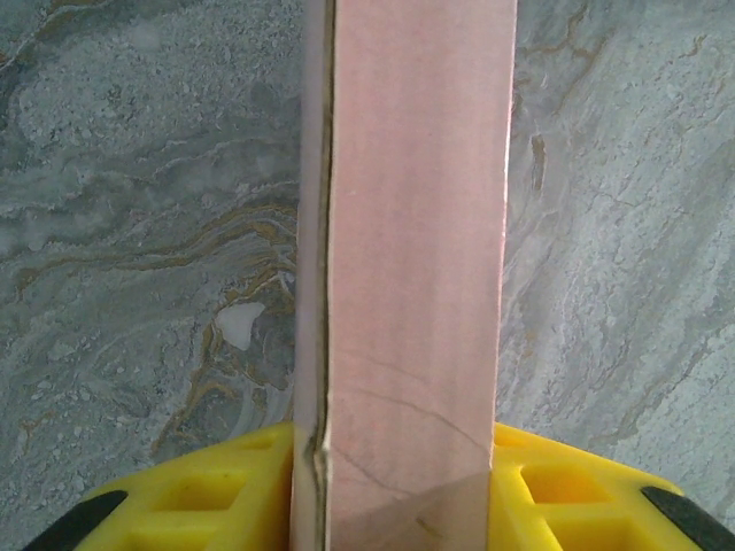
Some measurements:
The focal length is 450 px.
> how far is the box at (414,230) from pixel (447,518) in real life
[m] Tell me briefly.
0.042 metres
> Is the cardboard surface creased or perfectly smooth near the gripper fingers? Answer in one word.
Creased
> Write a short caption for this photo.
A yellow gripper holds a long pinkish cardboard piece above a grey marbled surface.
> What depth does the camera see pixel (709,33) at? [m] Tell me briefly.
Around 0.203 metres.
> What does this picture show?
It shows a close view of a long, pale pink cardboard object between two yellow gripper fingers, with a grey stone-patterned surface behind it.
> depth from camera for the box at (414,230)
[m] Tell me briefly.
0.063 metres.
